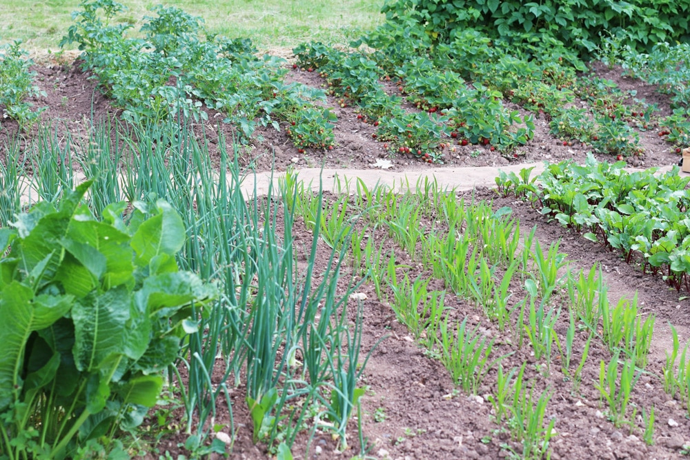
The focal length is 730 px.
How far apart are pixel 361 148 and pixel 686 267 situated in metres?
2.71

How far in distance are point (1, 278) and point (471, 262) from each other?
1.88 m

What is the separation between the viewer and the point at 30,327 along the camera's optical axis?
5.11ft

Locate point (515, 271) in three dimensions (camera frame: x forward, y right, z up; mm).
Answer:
(3342, 786, -191)

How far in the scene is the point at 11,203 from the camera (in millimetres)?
2752

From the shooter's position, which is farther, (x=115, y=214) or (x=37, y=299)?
(x=115, y=214)

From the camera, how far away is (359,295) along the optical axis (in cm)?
304

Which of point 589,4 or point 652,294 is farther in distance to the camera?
point 589,4

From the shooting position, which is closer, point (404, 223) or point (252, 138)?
point (404, 223)

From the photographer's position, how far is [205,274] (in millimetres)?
1981

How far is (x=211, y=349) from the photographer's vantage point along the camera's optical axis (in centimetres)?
194

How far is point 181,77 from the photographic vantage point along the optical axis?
5.43 meters

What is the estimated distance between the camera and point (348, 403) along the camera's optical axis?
198 cm

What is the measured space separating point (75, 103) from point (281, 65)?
5.55 ft

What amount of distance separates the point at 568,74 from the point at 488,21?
3.83 ft

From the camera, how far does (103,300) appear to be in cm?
160

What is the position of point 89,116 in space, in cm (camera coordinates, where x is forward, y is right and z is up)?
(532, -187, 83)

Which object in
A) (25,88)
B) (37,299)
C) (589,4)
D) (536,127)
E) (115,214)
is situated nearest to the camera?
(37,299)

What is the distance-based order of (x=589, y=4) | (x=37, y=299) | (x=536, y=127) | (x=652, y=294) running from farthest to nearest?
(x=589, y=4), (x=536, y=127), (x=652, y=294), (x=37, y=299)

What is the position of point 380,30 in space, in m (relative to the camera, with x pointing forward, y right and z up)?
(6.73, 0.33, 1.85)

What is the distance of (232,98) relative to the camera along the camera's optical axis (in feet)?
16.6

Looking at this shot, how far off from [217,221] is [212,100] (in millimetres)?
3277

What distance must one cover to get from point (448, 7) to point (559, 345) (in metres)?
5.31
